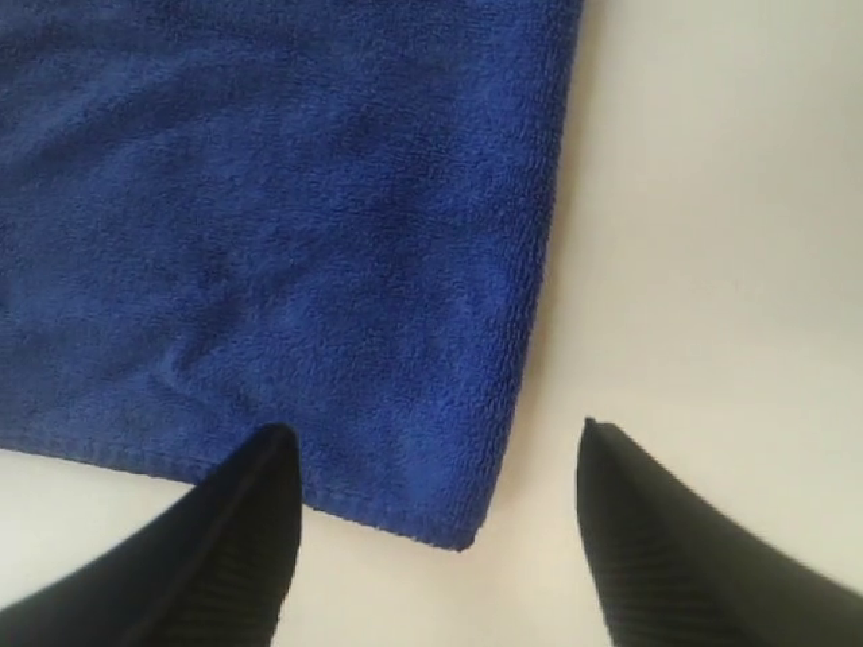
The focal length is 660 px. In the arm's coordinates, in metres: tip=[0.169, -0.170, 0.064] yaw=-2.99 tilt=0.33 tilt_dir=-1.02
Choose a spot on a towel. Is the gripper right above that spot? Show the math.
Towel: at (277, 205)
Spot straight below the gripper: (459, 414)
Offset right in the picture ≈ -0.047 m
Offset up in the picture ≈ 0.051 m
Picture right, in the arm's axes = (cos(yaw), sin(yaw)) = (cos(-2.99), sin(-2.99)) = (-0.989, -0.151)
Picture up, in the arm's axes = (-sin(yaw), cos(yaw)) = (0.151, -0.989)
Move = offset right · picture right + offset up · picture up = -0.047 · (-0.989, -0.151) + 0.051 · (0.151, -0.989) = (0.054, -0.043) m
Goal = tip + move = (0.169, -0.170) + (0.054, -0.043) = (0.223, -0.213) m
Length of the move = √(0.054² + (-0.043)²) = 0.069 m
Lined up (within 0.02 m)? 0.069 ≥ 0.02, so no
